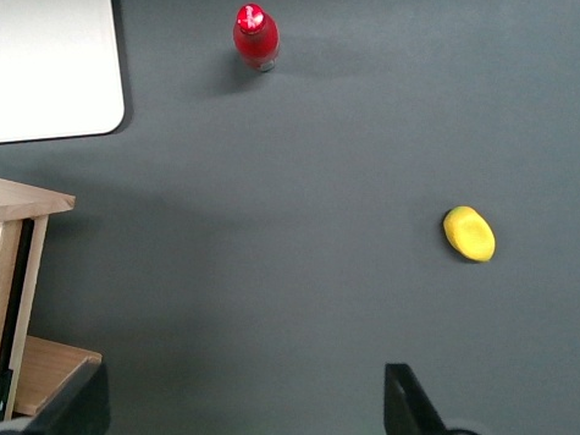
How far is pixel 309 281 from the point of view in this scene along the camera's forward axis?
69.8cm

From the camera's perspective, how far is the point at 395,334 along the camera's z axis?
2.338 ft

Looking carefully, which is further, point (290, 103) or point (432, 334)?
point (432, 334)

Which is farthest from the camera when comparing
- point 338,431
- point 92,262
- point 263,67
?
point 338,431

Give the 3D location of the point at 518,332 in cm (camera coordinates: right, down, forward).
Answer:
(34.2, 17.3, 71.8)

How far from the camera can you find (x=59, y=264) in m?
0.686

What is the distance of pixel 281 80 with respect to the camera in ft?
2.150

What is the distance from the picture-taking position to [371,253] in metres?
0.694

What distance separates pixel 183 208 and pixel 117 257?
0.407ft

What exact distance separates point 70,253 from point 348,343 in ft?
1.433

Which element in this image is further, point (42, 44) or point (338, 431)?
point (338, 431)

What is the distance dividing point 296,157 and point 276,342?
27.9cm

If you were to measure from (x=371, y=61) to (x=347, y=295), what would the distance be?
0.336 metres

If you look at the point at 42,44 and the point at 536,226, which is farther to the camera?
the point at 536,226

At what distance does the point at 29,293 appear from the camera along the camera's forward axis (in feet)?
1.555

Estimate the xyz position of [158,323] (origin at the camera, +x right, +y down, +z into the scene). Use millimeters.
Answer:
(-199, 159, 703)

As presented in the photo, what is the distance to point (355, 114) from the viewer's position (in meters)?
0.665

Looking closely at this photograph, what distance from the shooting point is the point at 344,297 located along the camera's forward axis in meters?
0.703

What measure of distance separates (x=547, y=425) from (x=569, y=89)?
506 mm

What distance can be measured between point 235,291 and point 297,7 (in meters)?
0.412

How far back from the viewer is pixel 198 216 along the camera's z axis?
0.681m

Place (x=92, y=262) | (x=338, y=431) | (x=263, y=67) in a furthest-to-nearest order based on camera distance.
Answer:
(x=338, y=431), (x=92, y=262), (x=263, y=67)

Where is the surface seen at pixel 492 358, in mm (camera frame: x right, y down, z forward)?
(305, 213, 722)
